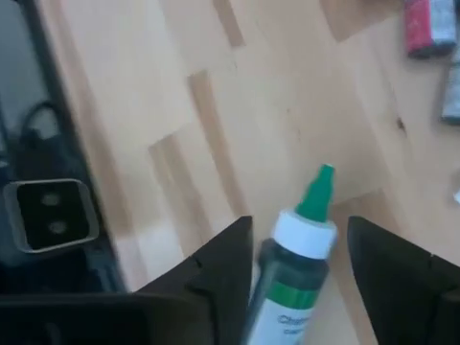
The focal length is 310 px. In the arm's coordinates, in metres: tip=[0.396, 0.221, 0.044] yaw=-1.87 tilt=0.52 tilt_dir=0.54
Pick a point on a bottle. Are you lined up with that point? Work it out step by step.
Bottle: at (293, 264)
Going straight down, the gripper lands at: (322, 215)
Gap right in the picture ≈ -0.011 m
Gap up in the picture ≈ -0.020 m
Picture right, in the arm's axes = (cos(yaw), sin(yaw)) = (cos(-1.87), sin(-1.87)) = (-0.295, -0.956)
Picture up, in the arm's axes = (-sin(yaw), cos(yaw)) = (0.956, -0.295)
Move = gap right × picture right + gap up × picture up = -0.011 × (-0.295, -0.956) + (-0.020) × (0.956, -0.295) = (-0.016, 0.016) m
New position = tip + move = (0.396, 0.221) + (-0.016, 0.016) = (0.380, 0.237) m
Length of the move = √((-0.016)² + 0.016²) = 0.023 m
Lined up (within 0.02 m)? 0.023 ≥ 0.02, so no
